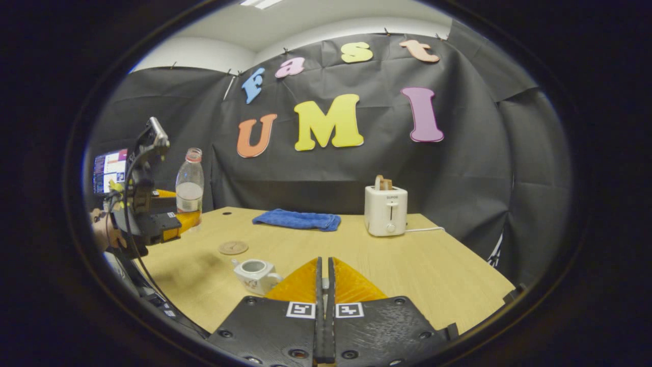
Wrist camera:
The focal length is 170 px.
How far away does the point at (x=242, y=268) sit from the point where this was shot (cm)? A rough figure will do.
22 cm.
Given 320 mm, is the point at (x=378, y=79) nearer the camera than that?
No.
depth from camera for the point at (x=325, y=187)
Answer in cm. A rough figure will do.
75 cm.
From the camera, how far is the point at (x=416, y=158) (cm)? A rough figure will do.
60 cm.
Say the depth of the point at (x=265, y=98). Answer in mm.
862 mm.
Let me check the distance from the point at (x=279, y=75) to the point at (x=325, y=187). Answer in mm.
925 mm.
